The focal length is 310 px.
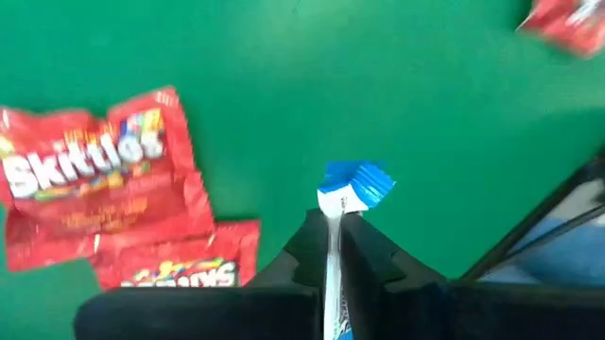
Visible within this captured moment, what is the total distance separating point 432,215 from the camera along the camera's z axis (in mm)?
211

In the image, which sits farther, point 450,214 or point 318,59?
point 450,214

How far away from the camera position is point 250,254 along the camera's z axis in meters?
0.174

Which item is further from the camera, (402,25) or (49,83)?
(402,25)

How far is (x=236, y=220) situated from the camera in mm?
172

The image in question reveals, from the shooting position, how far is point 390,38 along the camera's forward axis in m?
0.168

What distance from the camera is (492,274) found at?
0.791 feet

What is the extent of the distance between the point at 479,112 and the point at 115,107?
0.689 feet

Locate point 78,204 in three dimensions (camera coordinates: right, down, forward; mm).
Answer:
(-96, 14, 130)

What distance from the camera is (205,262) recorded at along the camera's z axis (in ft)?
0.538

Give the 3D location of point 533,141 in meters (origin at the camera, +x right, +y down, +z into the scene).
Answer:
(0.165, -0.023, 0.218)

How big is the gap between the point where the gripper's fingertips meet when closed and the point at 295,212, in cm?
7.3

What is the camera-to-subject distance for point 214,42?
0.473 feet

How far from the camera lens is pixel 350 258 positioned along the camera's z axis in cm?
7.8

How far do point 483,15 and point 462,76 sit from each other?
3.6 centimetres

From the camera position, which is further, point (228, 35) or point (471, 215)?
point (471, 215)

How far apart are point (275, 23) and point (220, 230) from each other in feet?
0.360

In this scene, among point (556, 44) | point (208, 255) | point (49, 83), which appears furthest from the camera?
point (556, 44)

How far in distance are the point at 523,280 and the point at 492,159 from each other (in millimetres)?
114

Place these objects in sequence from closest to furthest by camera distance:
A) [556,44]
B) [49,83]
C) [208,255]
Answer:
[49,83] < [208,255] < [556,44]

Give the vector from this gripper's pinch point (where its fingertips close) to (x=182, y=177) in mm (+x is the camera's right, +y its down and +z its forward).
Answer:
(-68, -17, 37)

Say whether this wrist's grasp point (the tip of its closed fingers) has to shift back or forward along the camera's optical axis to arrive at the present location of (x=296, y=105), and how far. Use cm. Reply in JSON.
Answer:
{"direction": "forward", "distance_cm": 5.4}

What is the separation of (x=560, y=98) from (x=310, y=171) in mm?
188

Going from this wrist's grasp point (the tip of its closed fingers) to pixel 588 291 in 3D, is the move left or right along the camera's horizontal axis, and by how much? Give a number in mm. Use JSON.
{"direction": "right", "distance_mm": 23}

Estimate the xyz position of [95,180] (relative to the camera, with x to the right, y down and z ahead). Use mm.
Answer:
(-89, 3, 130)

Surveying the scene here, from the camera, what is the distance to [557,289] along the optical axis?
3.5cm

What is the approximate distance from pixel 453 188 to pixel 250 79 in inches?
6.00
